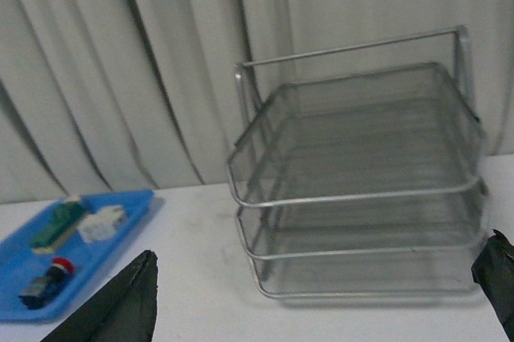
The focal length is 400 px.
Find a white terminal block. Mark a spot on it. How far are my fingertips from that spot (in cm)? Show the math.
Where the fingertips would meet: pixel (301, 252), depth ≈ 10.0 cm
White terminal block: pixel (101, 225), depth ≈ 71.1 cm
Ahead = object depth - fingertip depth = 71.1 - 10.0 = 61.1 cm
Right of the fingertips ≈ -31.3 cm
Down from the fingertips ≈ 9.0 cm
Total distance = √(ahead² + right² + down²) = √(61.1² + (-31.3)² + 9.0²) = 69.2 cm
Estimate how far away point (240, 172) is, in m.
0.462
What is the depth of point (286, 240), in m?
0.602
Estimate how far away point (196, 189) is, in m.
0.826
